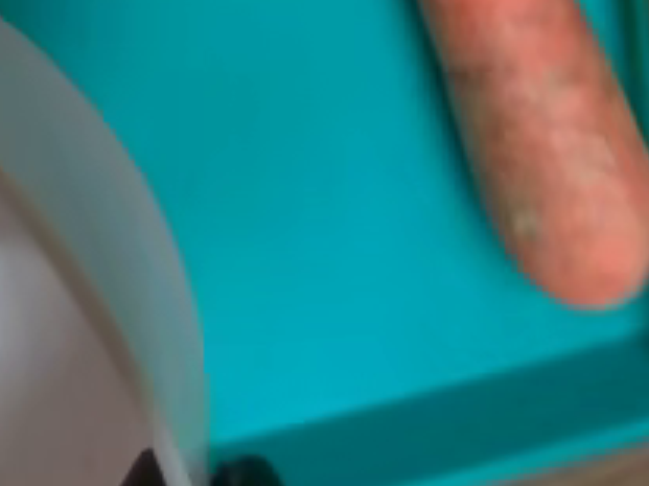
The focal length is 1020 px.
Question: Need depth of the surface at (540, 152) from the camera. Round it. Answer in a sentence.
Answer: It's about 17 cm away.

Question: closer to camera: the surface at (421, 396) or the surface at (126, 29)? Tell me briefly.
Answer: The surface at (126, 29), by the look of it.

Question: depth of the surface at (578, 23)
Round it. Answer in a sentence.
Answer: I'd estimate 17 cm.

